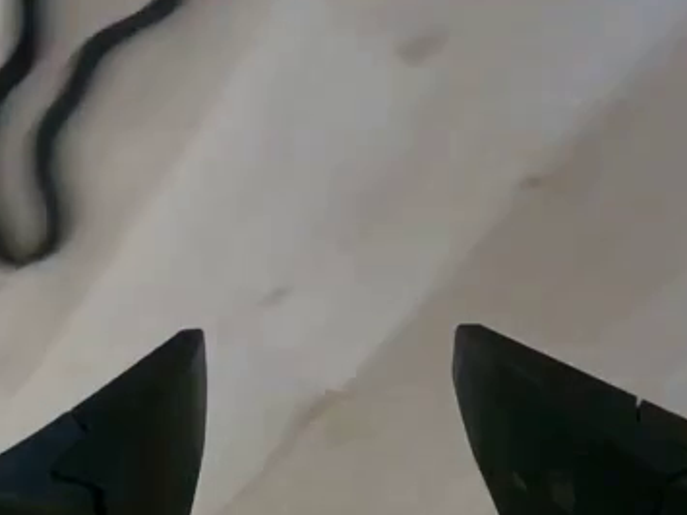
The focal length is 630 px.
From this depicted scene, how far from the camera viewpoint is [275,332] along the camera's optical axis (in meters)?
0.217

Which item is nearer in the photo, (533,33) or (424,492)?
(533,33)

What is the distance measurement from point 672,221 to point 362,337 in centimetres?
9.8

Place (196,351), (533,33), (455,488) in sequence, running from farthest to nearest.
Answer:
(455,488)
(533,33)
(196,351)

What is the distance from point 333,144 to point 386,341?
0.220 feet

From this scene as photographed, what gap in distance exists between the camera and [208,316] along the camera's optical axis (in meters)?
0.219

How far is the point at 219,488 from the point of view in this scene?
231 millimetres

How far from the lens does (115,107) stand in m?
0.211

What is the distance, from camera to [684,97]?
0.186 metres

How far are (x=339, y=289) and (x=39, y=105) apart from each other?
0.127 metres

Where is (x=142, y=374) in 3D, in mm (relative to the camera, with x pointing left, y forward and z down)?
(27, 83, 16)

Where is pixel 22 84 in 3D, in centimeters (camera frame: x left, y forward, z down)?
(11.7, 21.4, -6.3)

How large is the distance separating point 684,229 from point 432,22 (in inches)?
3.73

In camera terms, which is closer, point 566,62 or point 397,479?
point 566,62

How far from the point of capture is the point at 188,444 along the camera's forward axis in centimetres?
8.8

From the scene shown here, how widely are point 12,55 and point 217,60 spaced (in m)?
0.079

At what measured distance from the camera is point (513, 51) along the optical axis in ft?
0.622

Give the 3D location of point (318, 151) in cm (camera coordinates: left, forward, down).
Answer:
(0.9, 20.3, -3.4)

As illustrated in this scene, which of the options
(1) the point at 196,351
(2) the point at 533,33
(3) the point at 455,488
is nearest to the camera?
(1) the point at 196,351

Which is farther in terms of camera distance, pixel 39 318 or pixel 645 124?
pixel 39 318

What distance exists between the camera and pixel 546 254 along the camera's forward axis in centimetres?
19.9

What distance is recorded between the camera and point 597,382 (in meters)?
0.086
